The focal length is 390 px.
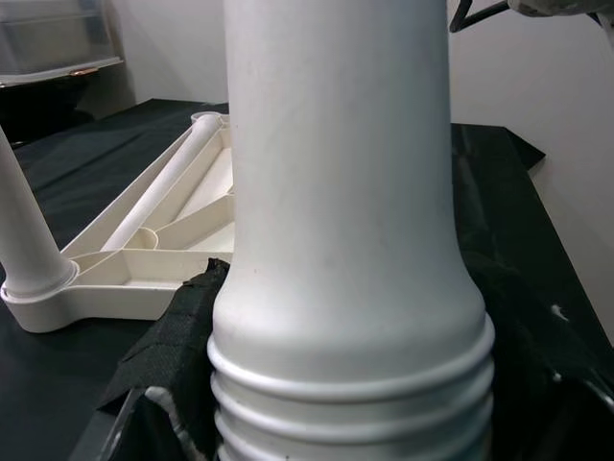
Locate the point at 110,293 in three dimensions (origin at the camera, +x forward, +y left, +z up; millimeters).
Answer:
(313, 162, -52)

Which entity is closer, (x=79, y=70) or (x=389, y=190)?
(x=389, y=190)

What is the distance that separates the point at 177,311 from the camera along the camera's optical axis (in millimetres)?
71

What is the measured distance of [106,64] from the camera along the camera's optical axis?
2.794 ft

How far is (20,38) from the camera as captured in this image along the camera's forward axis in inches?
27.92

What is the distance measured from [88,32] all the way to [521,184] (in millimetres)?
896

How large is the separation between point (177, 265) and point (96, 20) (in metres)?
0.781

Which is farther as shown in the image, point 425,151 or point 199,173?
point 199,173

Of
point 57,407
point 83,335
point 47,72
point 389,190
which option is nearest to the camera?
point 389,190

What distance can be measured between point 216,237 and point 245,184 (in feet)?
1.132

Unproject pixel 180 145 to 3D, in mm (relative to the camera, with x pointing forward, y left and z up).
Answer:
(585, 196, 123)

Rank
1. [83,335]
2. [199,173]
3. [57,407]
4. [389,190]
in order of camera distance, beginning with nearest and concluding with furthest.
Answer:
1. [389,190]
2. [57,407]
3. [83,335]
4. [199,173]

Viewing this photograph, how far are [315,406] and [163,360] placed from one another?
0.025 m

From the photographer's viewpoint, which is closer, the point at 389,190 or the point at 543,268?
the point at 389,190

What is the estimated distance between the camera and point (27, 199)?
27.4cm

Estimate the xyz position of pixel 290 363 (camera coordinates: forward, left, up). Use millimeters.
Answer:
(56, 3, -19)

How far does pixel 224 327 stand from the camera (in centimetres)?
6.3

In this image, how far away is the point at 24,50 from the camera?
71.9cm

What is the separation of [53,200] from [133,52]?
0.567m

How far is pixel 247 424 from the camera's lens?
59 mm

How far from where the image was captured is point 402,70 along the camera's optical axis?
0.184 feet

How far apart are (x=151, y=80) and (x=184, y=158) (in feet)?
1.741

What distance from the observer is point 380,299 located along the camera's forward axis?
0.186 ft
